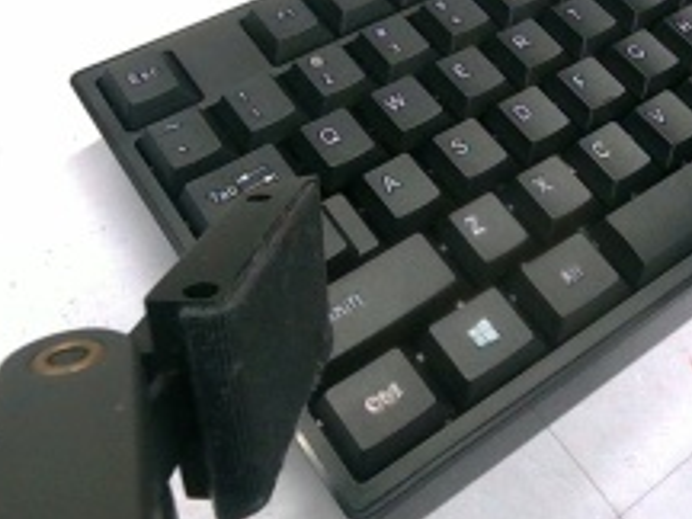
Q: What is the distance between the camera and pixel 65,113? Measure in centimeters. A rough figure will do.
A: 20 centimeters
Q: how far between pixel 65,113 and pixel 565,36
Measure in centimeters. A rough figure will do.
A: 13 centimeters
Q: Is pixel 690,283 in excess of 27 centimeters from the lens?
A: nope
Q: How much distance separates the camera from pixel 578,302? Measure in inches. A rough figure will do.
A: 5 inches
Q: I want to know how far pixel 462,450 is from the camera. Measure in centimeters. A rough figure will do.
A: 13 centimeters
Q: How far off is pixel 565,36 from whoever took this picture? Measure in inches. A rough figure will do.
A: 7 inches
